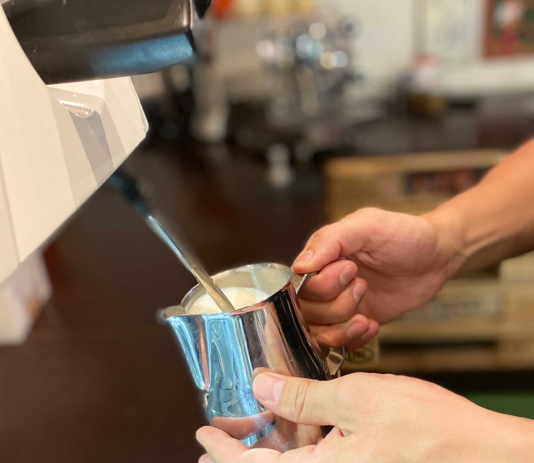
<question>Is it the case that the stainless steel milk pitcher lies farther from the camera than the wooden crate at pixel x=402, y=180? Answer yes or no.</question>
<answer>no</answer>
<question>Of the point at x=138, y=280 and the milk pitcher handle at pixel x=334, y=352, is the latter farther from the camera? Answer yes or no.</question>
<answer>no</answer>
<question>Range to the point at x=465, y=302?</question>
<answer>92.0 cm</answer>
<question>Give me the range from the camera to the point at x=456, y=213.</question>
<answer>71.9 cm</answer>
<question>What depth would a depth sensor at the camera report for the point at x=483, y=222?</question>
<answer>72.9 cm</answer>
<question>Not the pixel distance, the real one: how far is the stainless steel milk pitcher at pixel x=251, y=353 from the wooden crate at pixel x=402, y=180?</question>
<answer>68.3 cm</answer>
